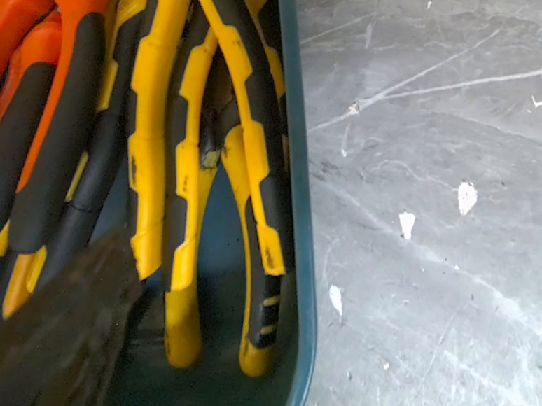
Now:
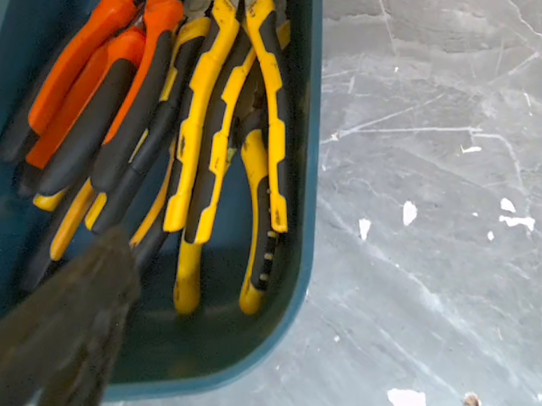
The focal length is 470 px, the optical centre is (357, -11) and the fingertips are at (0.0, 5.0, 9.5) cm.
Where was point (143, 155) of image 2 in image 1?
[89, 187]
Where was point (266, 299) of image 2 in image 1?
[274, 357]
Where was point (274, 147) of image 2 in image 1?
[252, 161]
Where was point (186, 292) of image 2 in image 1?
[180, 343]
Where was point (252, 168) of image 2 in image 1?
[236, 181]
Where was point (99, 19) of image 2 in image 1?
out of view
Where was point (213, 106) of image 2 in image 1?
[172, 107]
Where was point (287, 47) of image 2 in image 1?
[267, 5]
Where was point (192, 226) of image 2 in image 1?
[168, 270]
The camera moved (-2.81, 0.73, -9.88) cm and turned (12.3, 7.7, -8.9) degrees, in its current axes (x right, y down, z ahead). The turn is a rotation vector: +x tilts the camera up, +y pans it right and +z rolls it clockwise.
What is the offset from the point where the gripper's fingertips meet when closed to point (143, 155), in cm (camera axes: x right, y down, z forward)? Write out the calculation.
In image 1: (89, 187)
Lens distortion: small
Corrected for the turn = (89, 187) rotated by (-12.3, -7.7, 8.9) degrees = (-88, 287)
Disparity in x = -88 - 143 = -231 px
Pixels from centre = -88 - 357 = -445 px
Depth = (focal length * move right - pixels from centre * move ahead) / disparity = (470 * (-2.81) - (-445) * (-9.88)) / (-231) = (-1320.7 - 4396.6) / (-231) = -5717.3 / (-231) = 24.8 cm
Right of the camera: about -11.3 cm
Down from the camera: about 8.2 cm
From the fingertips = (right, down, depth) - fingertips = (-11.3, 8.2, 24.8) - (0.0, 5.0, 9.5) = (-11.3, 3.2, 15.3) cm
Between the fingers? no
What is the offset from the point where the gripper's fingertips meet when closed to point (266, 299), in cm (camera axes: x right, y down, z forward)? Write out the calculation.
In image 1: (274, 357)
Lens distortion: small
Corrected for the turn = (274, 357) rotated by (-12.3, -7.7, 8.9) degrees = (96, 552)
Disparity in y = 552 - 299 = 253 px
Pixels from centre = 552 - (-11) = 563 px
Depth = (focal length * move down - pixels from centre * move ahead) / disparity = (470 * 0.73 - 563 * (-9.88)) / 253 = (343.1 - (-5562.44)) / 253 = 5905.54 / 253 = 23.3 cm
Right of the camera: about -4.5 cm
Down from the camera: about 14.4 cm
From the fingertips = (right, down, depth) - fingertips = (-4.5, 14.4, 23.3) - (0.0, 5.0, 9.5) = (-4.5, 9.4, 13.8) cm
Between the fingers? no
